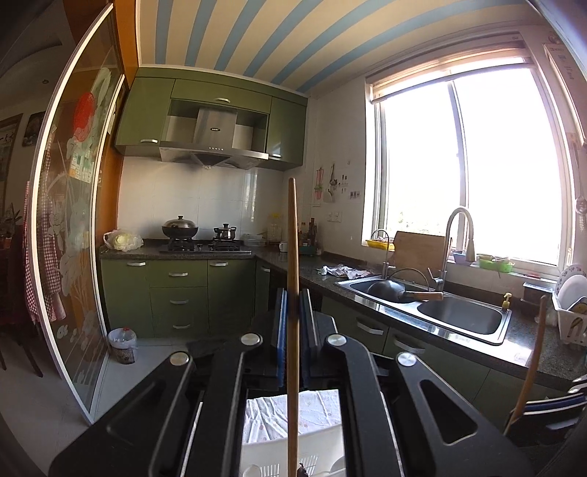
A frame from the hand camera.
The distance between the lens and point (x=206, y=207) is 209 centimetres.
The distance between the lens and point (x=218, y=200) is 215 centimetres.
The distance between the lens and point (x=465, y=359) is 42 centimetres.
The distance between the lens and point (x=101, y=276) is 121 centimetres.
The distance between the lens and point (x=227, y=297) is 174 centimetres.
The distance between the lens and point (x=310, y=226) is 197 centimetres.
